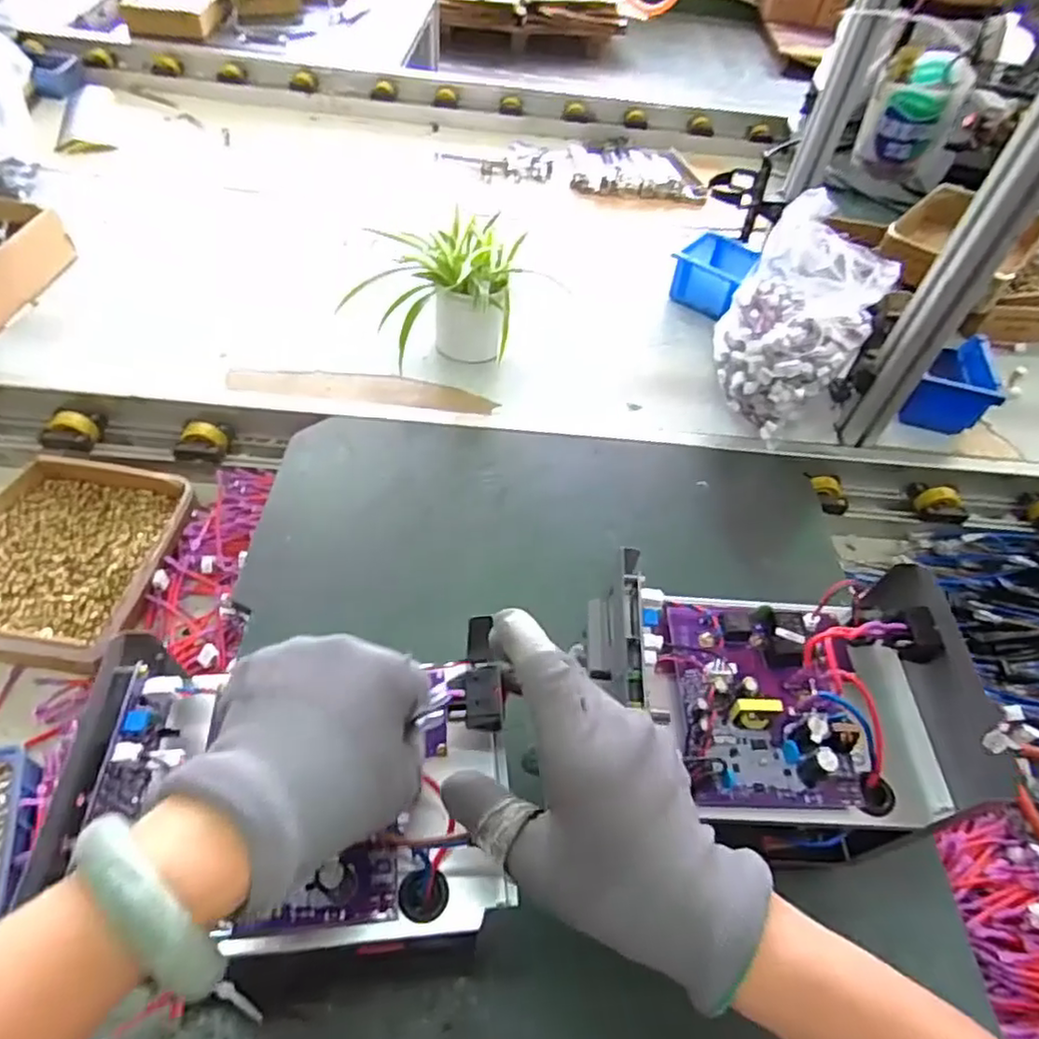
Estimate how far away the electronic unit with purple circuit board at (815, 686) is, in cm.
41.9
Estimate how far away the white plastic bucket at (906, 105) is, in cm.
51.0
